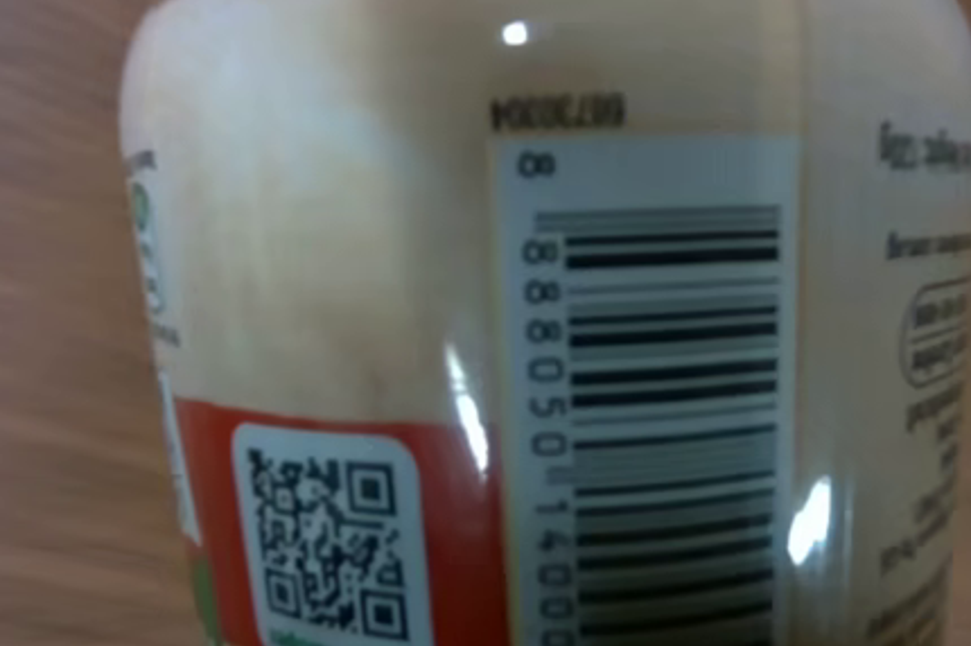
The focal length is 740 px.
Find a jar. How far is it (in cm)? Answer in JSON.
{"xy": [554, 208], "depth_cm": 4.7}
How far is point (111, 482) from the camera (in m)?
0.10
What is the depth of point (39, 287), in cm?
9.2
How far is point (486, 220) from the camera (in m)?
0.05
